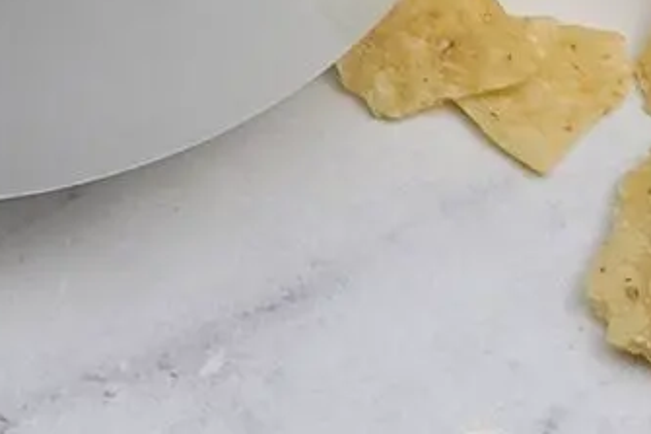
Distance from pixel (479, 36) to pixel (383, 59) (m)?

Looks like 0.010 m.

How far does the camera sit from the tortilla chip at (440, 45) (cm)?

Roughly 35.8 cm.

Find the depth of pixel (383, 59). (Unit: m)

Close to 0.359 m.

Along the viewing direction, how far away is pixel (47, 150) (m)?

Pixel (47, 150) sits about 0.330 m away.

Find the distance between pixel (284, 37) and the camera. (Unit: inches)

About 13.1 in from the camera.

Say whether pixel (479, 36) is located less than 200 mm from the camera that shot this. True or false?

false

